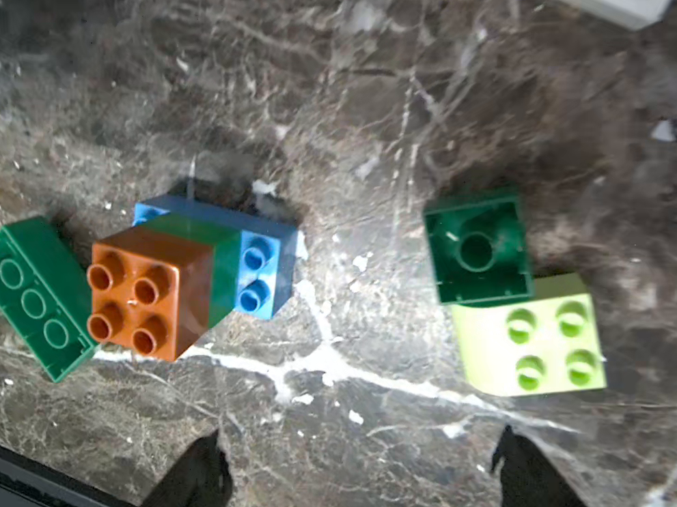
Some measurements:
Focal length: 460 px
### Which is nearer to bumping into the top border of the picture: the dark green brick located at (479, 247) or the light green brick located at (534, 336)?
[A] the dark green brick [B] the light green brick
A

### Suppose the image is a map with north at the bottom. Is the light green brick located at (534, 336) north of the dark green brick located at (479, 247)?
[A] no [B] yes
B

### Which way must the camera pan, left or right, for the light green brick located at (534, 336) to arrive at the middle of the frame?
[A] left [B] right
B

